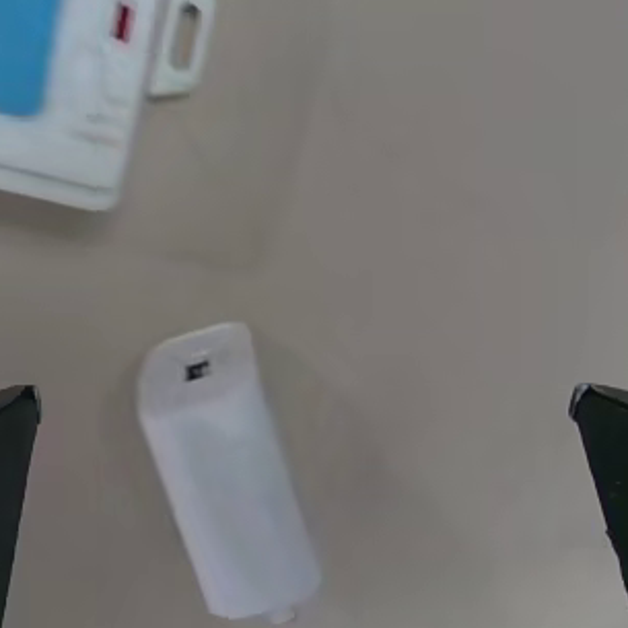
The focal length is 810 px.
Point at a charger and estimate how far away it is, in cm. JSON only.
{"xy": [229, 468], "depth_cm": 16.1}
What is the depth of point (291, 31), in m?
0.14
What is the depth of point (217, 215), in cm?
15.4
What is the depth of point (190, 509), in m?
0.16
